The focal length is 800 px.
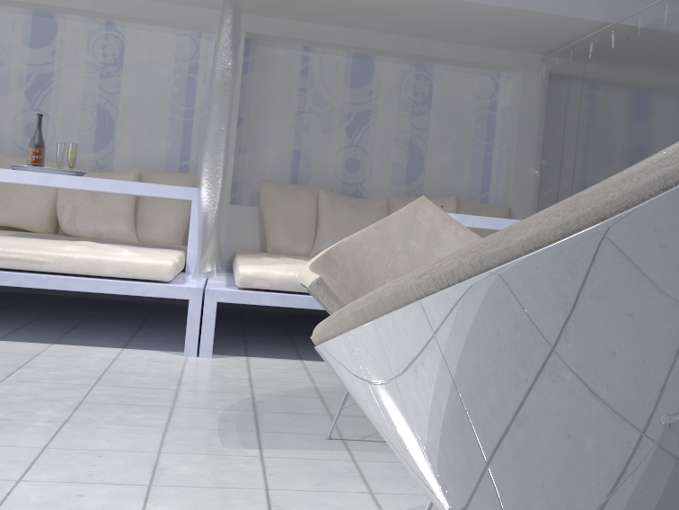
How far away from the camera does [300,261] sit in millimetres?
4136

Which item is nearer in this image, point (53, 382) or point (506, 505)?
point (506, 505)

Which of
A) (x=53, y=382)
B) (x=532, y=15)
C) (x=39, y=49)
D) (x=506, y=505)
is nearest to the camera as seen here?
(x=506, y=505)

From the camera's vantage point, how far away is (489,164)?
5.90 meters

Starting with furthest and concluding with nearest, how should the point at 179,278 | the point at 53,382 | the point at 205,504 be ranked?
the point at 179,278 > the point at 53,382 > the point at 205,504

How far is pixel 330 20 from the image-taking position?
17.5ft

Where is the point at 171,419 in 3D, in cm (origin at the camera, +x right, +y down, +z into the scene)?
(-50, 48, 239)

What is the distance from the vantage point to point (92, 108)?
5.49 m

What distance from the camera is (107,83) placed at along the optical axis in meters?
5.49

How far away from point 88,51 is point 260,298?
9.45ft

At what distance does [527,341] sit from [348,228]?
460 centimetres

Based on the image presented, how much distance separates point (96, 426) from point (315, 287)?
2.35ft

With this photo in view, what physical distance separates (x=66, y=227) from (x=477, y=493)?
14.9ft

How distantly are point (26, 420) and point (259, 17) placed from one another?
380cm

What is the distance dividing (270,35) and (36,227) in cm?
199

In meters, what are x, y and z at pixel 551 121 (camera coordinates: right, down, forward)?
(1.46, -0.92, 5.44)

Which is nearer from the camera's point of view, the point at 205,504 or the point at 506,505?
the point at 506,505

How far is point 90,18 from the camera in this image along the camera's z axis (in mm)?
5458

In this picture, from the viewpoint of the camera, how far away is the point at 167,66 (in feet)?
18.2

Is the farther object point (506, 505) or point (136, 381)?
point (136, 381)

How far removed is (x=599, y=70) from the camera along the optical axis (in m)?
4.78

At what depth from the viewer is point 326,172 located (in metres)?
5.73

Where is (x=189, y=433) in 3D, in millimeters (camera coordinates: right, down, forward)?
(-417, 496, 2259)
